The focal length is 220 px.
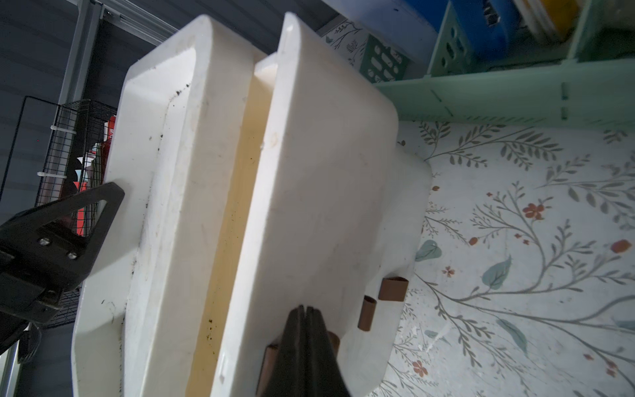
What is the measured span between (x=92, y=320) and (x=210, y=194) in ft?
0.81

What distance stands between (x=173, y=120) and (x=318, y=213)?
0.19 metres

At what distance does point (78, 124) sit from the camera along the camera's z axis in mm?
481

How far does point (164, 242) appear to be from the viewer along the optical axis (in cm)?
10.1

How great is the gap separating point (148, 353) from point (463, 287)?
255 millimetres

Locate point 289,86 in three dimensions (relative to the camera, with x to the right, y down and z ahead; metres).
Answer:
(-0.006, -0.034, 0.075)

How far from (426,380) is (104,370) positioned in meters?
0.31

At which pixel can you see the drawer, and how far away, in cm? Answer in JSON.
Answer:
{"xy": [326, 171], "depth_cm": 8.9}

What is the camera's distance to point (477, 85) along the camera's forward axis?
0.555ft

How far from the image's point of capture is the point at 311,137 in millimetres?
82

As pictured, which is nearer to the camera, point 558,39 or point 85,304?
point 558,39

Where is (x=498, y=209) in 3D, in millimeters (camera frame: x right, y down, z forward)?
(179, 13, 208)

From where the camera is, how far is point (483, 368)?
0.654 feet

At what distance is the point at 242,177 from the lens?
0.12 m

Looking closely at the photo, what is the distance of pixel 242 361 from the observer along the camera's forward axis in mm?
78

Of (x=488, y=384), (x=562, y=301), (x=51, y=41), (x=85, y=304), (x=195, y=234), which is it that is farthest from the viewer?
(x=51, y=41)

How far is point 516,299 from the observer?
19.0cm
